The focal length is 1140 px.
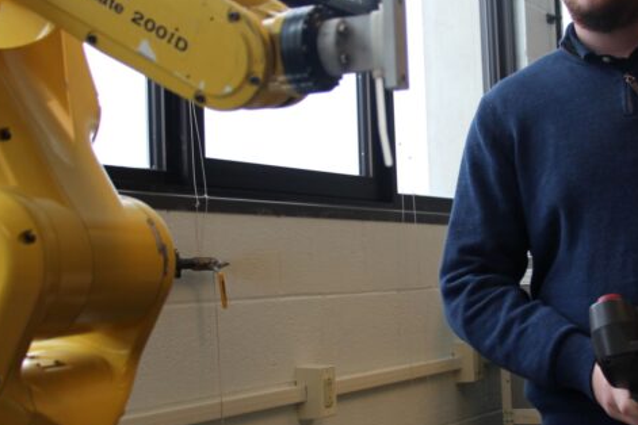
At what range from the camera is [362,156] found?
3.04 metres

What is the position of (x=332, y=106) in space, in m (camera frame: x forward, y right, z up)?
(3.01, 0.04, 0.28)

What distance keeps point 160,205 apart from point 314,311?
1.89 ft

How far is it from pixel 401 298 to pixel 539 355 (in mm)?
1649

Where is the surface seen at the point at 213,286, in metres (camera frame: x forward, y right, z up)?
(2.29, -0.21, -0.15)

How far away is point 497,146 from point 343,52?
762 millimetres

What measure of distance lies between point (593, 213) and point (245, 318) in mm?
1094

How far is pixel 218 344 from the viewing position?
7.51 feet

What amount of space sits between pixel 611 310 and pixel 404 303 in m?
1.97

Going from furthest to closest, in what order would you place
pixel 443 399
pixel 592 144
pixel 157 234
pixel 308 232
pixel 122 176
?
pixel 443 399 > pixel 308 232 > pixel 122 176 > pixel 592 144 > pixel 157 234

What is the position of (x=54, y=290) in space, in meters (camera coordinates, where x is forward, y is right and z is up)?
(0.89, -0.20, -0.06)

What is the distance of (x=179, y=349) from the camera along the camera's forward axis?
7.15 feet

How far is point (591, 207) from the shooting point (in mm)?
1439

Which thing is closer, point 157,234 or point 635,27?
point 157,234

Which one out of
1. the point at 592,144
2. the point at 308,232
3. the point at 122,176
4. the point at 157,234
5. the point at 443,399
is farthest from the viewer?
the point at 443,399

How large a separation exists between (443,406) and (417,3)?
48.9 inches

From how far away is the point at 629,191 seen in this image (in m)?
1.42

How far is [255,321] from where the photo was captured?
2.41 meters

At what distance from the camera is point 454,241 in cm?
155

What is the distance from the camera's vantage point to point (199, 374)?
222 cm

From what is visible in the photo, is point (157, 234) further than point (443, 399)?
No

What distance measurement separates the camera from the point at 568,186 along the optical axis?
146cm

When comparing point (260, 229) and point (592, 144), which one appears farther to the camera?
point (260, 229)
